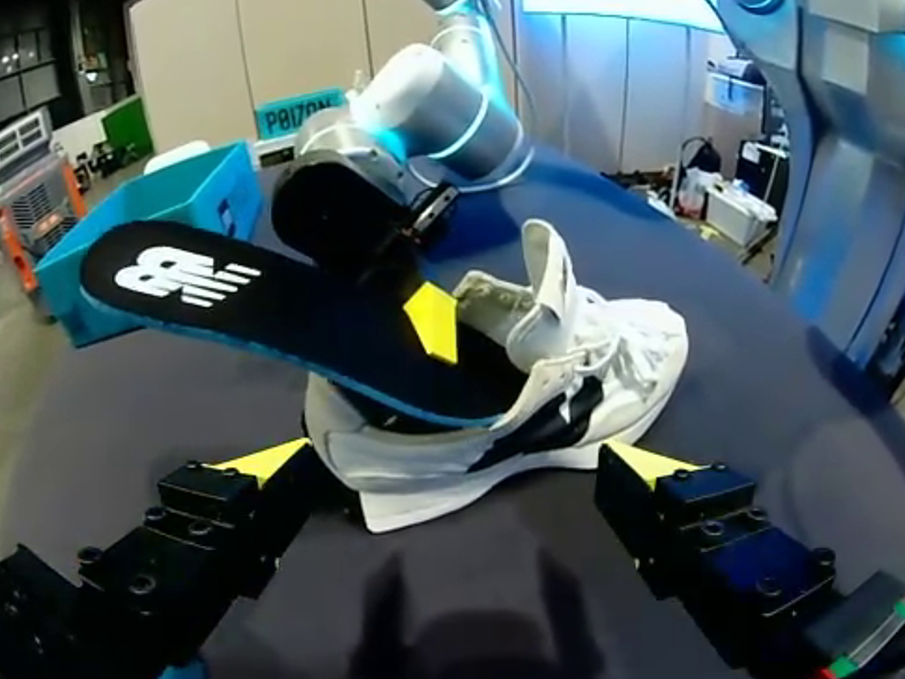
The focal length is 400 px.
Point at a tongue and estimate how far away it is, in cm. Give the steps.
Pixel: (543, 335)
Edge pixels: (538, 359), (555, 231)
Size in pixels = √((555 - 538)² + (359 - 231)²) = 129 px
Real size ≈ 6.5 cm
Depth = focal length × real size / size in pixels = 400 × 6.5 / 129 = 20.2 cm
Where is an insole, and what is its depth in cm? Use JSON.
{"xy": [186, 279], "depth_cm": 10.9}
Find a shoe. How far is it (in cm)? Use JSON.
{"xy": [604, 361], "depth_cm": 22.7}
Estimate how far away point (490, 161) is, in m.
0.415
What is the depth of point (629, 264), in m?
0.450
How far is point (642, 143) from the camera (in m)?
2.438
